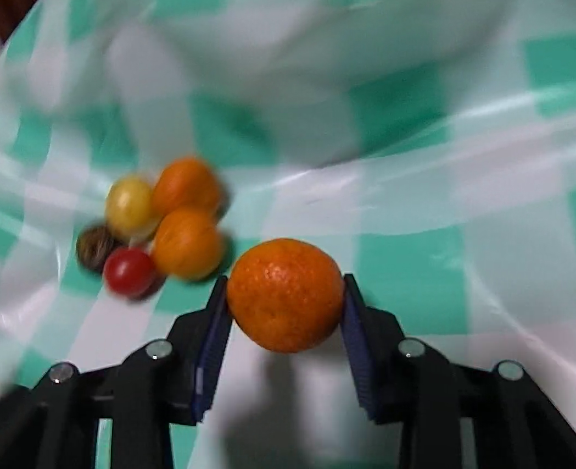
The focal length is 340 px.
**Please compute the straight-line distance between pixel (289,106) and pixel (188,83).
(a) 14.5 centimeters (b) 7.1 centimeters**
(b)

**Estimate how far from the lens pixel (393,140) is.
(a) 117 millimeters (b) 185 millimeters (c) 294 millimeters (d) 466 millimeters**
(b)

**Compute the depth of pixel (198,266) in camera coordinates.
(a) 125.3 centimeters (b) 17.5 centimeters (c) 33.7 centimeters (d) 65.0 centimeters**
(b)

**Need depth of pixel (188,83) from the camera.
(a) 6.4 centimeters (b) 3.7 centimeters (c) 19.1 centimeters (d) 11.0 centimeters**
(c)

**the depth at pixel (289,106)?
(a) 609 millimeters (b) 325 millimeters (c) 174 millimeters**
(c)

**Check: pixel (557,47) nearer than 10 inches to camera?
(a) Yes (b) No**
(a)

